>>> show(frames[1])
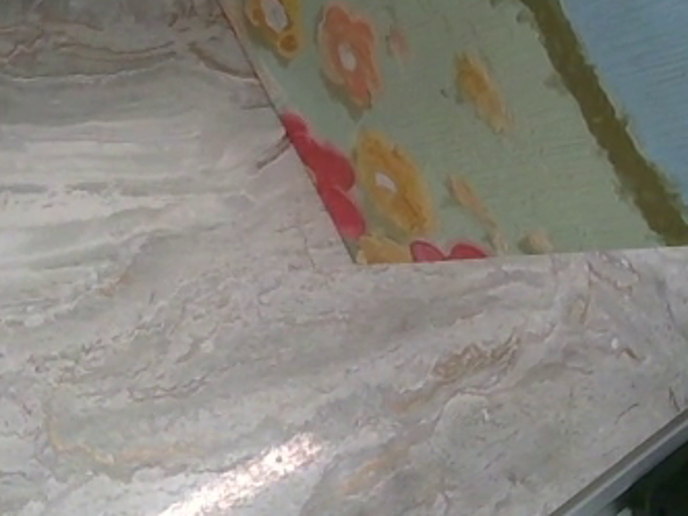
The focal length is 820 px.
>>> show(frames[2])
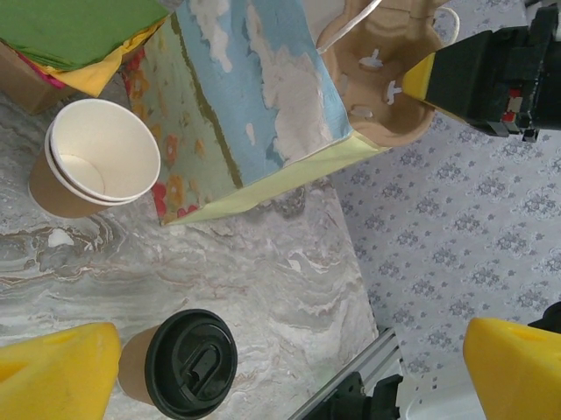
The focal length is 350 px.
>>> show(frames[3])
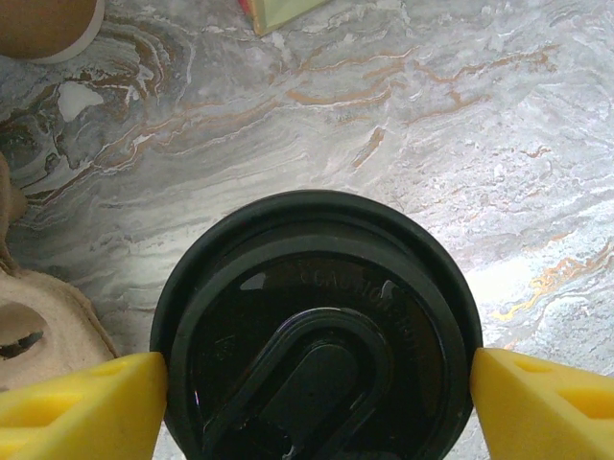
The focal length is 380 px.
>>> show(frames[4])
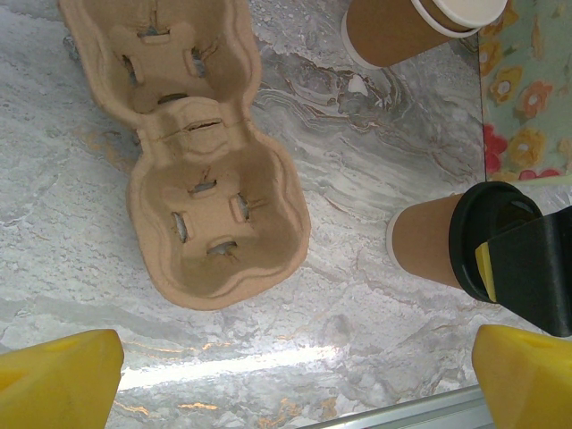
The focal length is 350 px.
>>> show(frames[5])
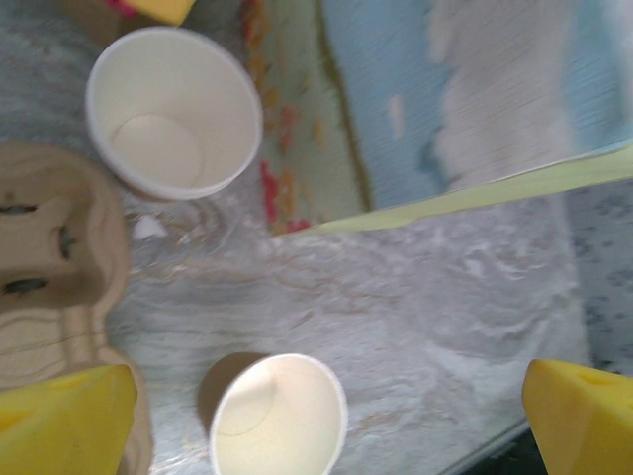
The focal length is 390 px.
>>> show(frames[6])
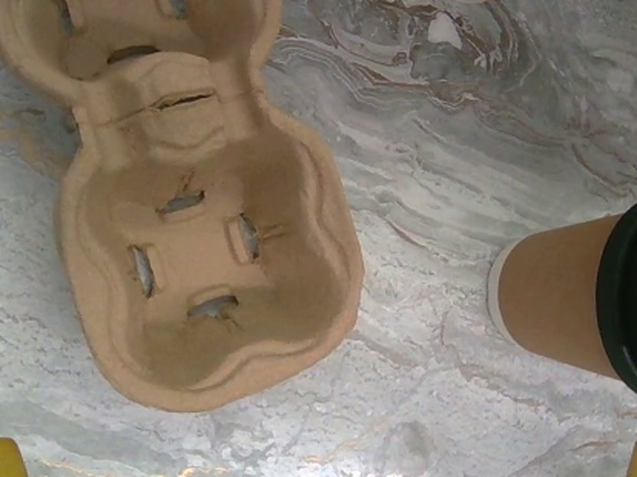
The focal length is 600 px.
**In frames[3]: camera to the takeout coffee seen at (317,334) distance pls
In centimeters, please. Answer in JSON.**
{"value_cm": 8.8}

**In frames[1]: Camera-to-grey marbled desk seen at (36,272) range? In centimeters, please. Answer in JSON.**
{"value_cm": 25.5}

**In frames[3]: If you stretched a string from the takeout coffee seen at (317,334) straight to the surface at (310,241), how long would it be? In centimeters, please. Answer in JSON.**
{"value_cm": 2.2}

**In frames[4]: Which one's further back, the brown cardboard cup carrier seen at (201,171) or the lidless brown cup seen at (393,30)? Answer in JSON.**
{"value": "lidless brown cup"}

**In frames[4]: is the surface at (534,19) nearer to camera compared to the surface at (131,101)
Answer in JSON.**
{"value": false}

